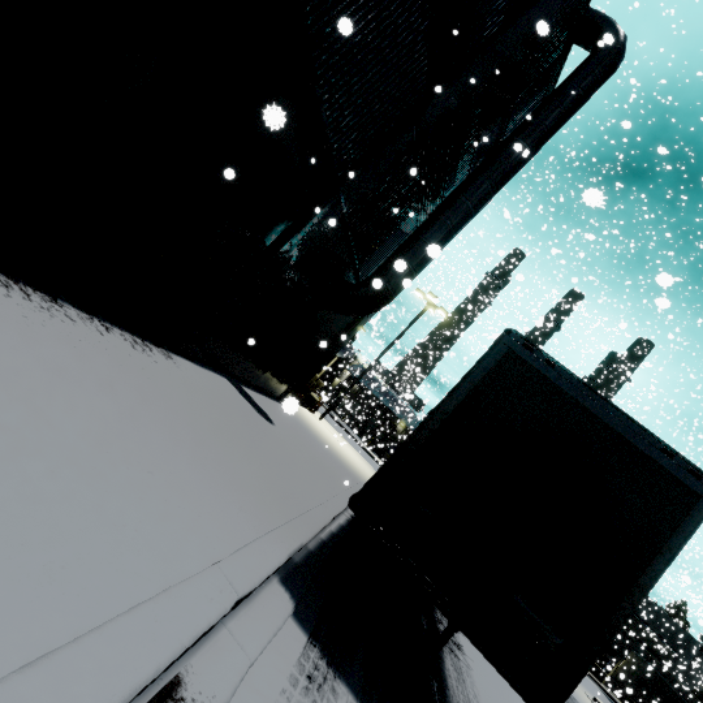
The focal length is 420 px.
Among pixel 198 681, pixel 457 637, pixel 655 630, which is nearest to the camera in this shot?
pixel 198 681

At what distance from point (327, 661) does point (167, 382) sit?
4306mm

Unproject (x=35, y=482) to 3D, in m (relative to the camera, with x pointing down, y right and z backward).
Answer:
(0.82, -1.99, -2.62)

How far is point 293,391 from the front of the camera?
16401 millimetres

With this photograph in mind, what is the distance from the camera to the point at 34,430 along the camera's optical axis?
298 centimetres

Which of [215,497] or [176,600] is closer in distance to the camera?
[176,600]

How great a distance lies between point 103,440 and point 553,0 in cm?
1363

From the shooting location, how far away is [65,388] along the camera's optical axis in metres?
3.82

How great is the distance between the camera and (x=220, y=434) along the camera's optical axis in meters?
6.59

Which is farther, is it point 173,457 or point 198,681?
point 173,457

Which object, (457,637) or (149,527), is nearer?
(149,527)

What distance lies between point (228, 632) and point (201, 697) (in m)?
0.72

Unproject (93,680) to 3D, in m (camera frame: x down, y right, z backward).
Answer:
(1.45, -1.15, -1.91)

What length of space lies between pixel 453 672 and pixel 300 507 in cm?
402

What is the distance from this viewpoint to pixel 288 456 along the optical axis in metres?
9.42

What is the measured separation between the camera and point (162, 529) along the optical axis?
10.8 feet

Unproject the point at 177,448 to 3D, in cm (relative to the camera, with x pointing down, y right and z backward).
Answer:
(110, -198, -476)

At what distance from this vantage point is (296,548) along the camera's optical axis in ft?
17.2

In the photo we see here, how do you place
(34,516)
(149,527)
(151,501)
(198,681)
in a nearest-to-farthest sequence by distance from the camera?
(34,516), (198,681), (149,527), (151,501)

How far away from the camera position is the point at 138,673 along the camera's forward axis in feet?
6.99

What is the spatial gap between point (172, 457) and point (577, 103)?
14.3 m

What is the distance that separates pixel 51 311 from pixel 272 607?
13.8 ft

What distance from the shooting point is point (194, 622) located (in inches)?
109
